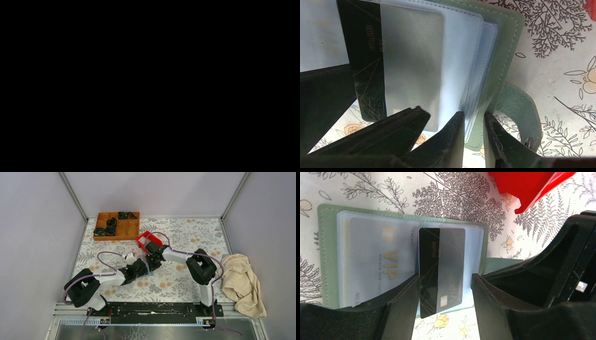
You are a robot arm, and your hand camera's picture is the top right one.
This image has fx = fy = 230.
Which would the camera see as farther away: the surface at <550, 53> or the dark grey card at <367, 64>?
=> the dark grey card at <367, 64>
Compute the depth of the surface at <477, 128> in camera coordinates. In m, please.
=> around 0.154 meters
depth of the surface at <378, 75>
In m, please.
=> around 0.148 meters
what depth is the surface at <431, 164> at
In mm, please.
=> around 70 millimeters
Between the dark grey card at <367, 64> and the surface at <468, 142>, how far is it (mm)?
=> around 85 millimeters
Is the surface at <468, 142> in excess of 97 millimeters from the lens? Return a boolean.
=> true
